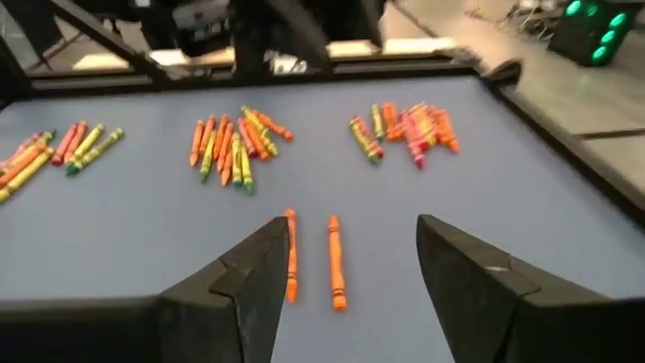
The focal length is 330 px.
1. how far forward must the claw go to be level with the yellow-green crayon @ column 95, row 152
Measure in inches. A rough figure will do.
Around 10 in.
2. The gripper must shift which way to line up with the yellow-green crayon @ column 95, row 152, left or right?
Left.
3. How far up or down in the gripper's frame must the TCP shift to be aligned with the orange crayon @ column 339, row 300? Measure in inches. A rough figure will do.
Down by 4 in.
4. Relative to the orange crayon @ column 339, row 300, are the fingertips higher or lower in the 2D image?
Higher.
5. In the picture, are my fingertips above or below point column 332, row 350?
Above.
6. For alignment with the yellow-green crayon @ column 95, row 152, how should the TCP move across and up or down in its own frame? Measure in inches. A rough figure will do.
Left by 11 in, down by 2 in.
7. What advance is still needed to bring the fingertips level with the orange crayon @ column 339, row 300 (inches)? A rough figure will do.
Around 4 in.
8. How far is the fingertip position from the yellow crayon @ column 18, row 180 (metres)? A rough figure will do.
Around 0.40 m.
